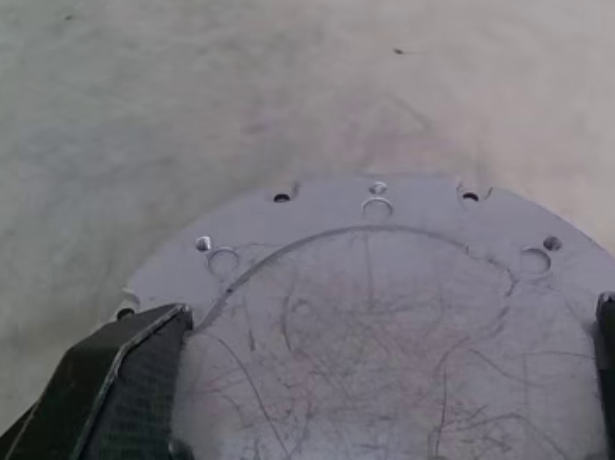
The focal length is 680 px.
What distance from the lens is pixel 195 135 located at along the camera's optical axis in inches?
6.57

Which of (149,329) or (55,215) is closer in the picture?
(149,329)

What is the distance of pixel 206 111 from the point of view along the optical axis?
17.1 centimetres

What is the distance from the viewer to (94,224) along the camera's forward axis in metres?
0.152

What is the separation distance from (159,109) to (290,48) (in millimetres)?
39

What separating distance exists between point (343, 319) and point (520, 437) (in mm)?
30

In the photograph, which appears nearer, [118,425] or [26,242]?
[118,425]

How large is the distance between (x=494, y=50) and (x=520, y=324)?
0.108 m

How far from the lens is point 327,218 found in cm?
11.6

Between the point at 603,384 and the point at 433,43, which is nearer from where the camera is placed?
the point at 603,384

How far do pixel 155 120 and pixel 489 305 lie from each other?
0.101m

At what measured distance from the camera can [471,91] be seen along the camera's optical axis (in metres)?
0.177

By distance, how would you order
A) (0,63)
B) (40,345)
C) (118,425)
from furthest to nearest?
1. (0,63)
2. (40,345)
3. (118,425)

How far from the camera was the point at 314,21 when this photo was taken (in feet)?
0.623

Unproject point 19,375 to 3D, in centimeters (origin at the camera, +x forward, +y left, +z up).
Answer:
(13.2, 5.6, -2.8)

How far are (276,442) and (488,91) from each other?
0.120 meters

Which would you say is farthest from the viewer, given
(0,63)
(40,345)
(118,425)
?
(0,63)

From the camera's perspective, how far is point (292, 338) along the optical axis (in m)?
0.100

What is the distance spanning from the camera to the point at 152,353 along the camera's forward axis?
8.8 centimetres

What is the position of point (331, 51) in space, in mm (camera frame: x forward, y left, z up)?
(183, -7, 47)

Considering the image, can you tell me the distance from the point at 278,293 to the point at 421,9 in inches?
4.70

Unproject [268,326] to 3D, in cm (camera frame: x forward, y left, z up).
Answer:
(10.2, 0.6, -1.5)

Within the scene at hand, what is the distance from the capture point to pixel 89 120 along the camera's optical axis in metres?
0.168
